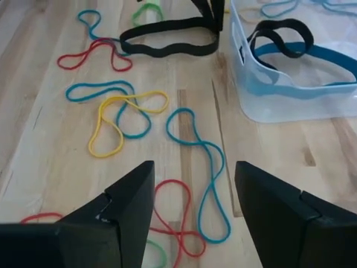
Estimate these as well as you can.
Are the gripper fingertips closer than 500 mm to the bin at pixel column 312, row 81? yes
